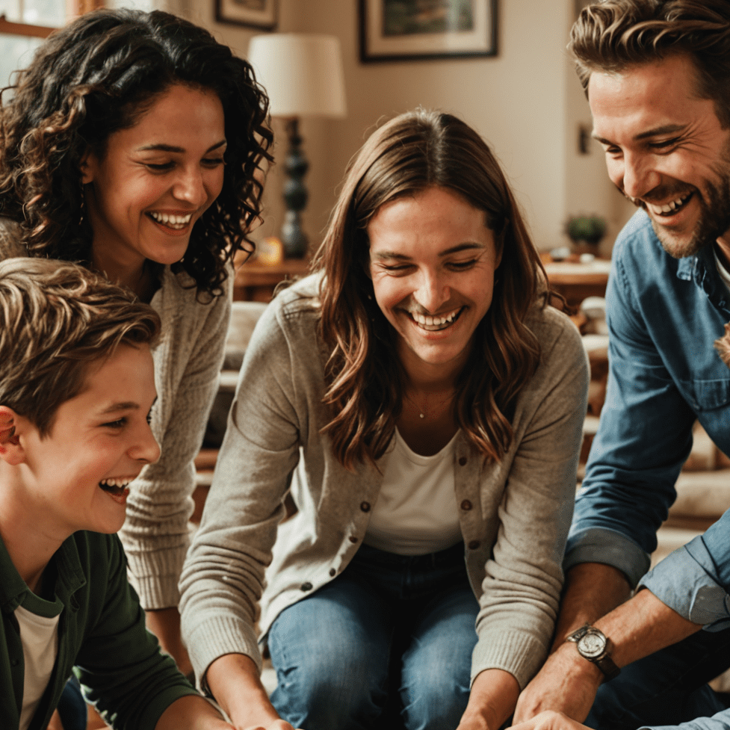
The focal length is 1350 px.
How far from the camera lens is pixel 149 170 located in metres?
1.95

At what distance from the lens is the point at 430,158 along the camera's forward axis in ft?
6.04

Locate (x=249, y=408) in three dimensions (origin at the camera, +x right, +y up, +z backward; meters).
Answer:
(-0.16, -0.06, -1.93)

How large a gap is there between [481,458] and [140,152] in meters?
0.65

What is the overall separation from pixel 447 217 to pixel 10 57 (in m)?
4.45

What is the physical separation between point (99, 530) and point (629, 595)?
35.9 inches

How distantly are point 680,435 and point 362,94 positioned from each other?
545 cm

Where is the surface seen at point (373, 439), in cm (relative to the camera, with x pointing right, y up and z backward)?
(1, -11, -193)

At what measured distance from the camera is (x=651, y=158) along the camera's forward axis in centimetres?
181

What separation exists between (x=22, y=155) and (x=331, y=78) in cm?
438

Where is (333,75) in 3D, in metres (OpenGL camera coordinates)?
(-0.14, 1.32, -6.24)

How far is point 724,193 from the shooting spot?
1821mm

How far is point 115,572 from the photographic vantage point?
1.58 metres

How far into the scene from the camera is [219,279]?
7.21 ft

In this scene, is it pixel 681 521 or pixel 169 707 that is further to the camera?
pixel 681 521

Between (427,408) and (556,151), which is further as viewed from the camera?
(556,151)

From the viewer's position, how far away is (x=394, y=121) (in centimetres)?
189

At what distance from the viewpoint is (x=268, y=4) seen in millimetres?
7057

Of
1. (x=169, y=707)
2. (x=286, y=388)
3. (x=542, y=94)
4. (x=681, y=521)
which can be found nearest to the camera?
(x=169, y=707)

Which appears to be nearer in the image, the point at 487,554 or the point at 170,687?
the point at 170,687

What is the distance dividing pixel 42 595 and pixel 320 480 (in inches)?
23.5

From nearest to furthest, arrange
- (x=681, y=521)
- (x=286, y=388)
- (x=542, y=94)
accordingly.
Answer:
(x=286, y=388) < (x=681, y=521) < (x=542, y=94)

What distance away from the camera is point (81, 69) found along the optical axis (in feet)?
6.43
